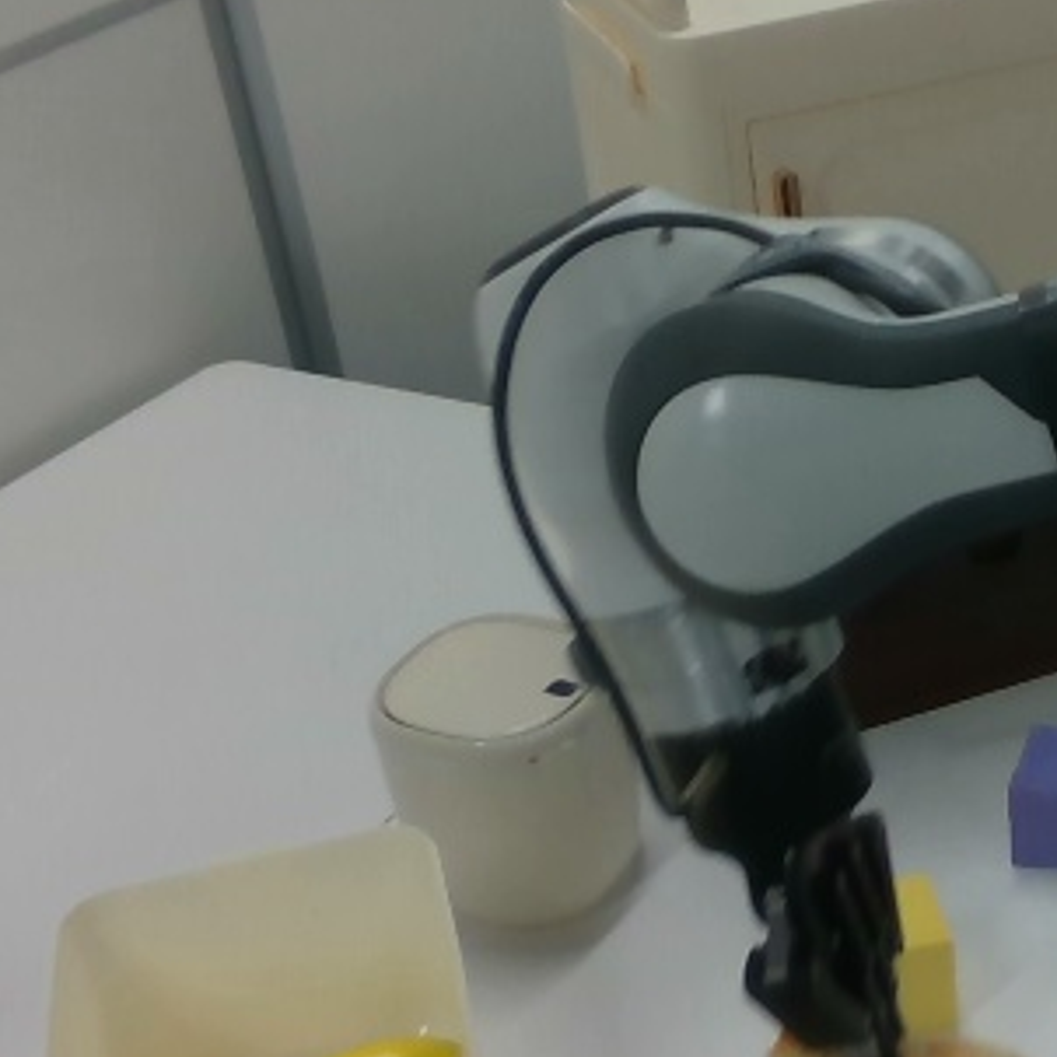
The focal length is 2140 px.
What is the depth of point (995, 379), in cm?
59.4
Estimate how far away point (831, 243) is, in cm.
68.9
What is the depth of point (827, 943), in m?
0.79
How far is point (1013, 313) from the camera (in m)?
0.59
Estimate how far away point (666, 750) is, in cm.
77.8
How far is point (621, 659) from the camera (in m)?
0.75
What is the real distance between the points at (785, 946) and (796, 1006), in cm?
2.6
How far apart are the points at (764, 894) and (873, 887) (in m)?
0.06
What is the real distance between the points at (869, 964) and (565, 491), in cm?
21.5
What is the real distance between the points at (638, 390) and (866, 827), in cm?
28.7
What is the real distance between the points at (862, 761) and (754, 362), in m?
0.22
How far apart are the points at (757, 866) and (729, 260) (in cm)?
21.8
